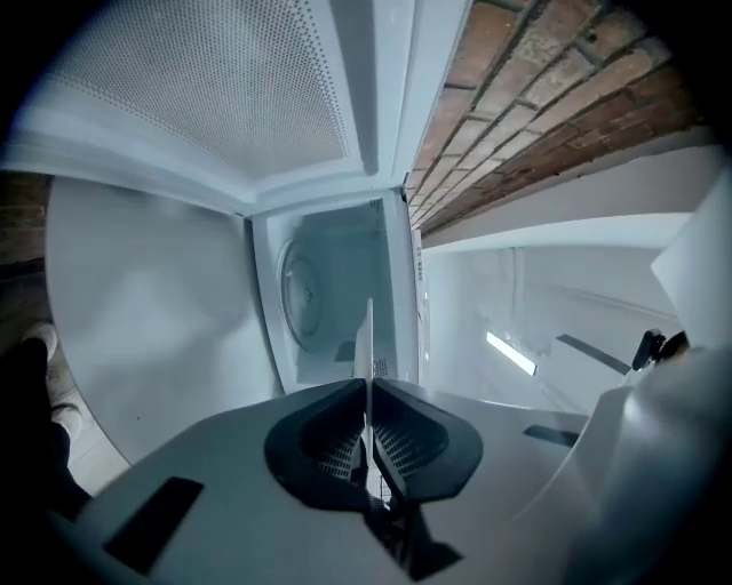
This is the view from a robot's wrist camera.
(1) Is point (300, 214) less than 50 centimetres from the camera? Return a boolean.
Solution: True
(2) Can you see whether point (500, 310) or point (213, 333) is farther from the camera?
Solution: Point (500, 310)
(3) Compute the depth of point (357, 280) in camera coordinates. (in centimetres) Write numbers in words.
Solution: Forty-nine centimetres
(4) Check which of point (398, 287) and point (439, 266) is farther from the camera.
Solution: Point (439, 266)
